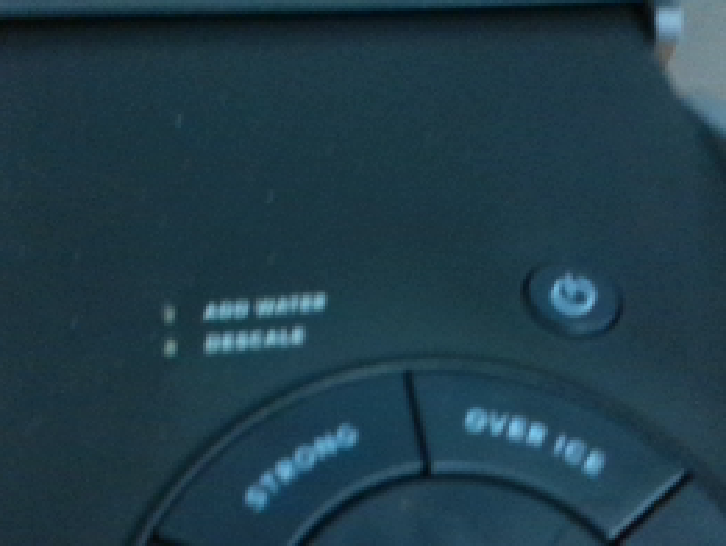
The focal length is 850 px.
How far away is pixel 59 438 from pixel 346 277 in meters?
0.037

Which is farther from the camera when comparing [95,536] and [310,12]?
[310,12]

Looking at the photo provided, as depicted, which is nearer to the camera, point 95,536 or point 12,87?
point 95,536

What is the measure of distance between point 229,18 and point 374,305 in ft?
0.191

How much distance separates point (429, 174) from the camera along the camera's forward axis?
0.117 m

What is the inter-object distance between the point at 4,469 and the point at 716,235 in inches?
3.59

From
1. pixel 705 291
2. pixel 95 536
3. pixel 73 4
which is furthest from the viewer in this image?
pixel 73 4

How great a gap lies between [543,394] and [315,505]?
0.029 meters

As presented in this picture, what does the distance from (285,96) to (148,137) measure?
0.020 meters

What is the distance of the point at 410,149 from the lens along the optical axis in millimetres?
119

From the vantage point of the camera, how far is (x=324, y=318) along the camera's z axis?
0.102m

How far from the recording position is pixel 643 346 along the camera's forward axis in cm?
10.2

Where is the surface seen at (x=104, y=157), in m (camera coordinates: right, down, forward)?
(-0.035, -0.015, 0.116)

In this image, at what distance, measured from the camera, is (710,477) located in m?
0.093

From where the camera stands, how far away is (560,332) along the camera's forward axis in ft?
0.336

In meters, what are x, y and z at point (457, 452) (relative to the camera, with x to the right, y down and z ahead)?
(0.010, 0.020, 0.092)

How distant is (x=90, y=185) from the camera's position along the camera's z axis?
4.44 inches

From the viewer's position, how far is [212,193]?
11.3 centimetres

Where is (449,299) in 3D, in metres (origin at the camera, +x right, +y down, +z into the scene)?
(0.011, 0.003, 0.104)

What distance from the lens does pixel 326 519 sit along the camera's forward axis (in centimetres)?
8.8

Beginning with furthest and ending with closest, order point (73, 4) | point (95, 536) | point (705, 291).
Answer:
1. point (73, 4)
2. point (705, 291)
3. point (95, 536)

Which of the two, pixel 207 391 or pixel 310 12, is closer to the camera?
pixel 207 391
